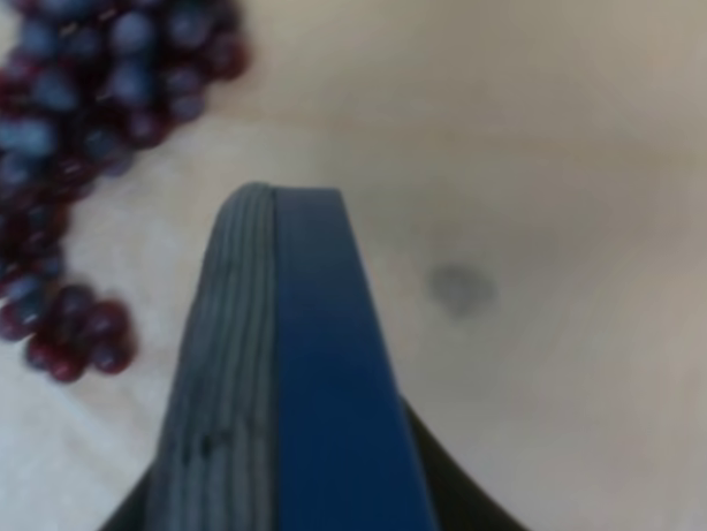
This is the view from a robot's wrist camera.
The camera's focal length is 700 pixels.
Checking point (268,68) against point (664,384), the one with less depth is point (664,384).
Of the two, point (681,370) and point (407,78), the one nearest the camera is point (681,370).
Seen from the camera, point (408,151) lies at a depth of 256 millimeters.
